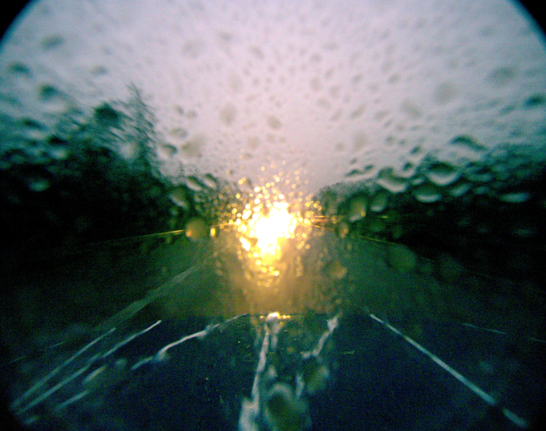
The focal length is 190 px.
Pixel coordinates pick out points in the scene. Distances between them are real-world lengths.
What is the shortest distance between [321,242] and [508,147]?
272ft

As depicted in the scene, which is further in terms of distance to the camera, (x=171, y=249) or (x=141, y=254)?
(x=171, y=249)

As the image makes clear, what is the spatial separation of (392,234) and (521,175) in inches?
1657

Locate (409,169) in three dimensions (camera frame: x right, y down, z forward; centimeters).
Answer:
(4061, -1439, 5747)

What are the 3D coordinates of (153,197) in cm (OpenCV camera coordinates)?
(-2140, -366, 3408)

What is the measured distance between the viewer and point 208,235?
17.6 metres

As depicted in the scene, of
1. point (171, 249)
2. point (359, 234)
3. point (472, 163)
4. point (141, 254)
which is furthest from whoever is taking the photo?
point (472, 163)

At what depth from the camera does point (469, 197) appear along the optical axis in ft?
101

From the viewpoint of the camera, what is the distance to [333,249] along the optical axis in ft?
29.9

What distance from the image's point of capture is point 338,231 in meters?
17.4

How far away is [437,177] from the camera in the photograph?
41.7 meters

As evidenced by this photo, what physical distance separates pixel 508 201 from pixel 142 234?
45059 millimetres

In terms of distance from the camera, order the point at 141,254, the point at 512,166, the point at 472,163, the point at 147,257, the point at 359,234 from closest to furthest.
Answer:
the point at 147,257, the point at 141,254, the point at 359,234, the point at 512,166, the point at 472,163

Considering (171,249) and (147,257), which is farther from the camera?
(171,249)

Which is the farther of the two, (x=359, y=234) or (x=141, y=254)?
(x=359, y=234)

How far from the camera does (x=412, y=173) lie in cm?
5788

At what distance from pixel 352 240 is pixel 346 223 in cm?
607

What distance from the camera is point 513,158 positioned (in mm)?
34405

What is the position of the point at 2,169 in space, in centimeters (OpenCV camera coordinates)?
(-2956, -521, 2087)

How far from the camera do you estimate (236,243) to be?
12408 millimetres

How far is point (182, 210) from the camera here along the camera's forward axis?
24003mm

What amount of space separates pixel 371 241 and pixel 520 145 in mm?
82090

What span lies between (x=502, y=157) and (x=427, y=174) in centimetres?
1338
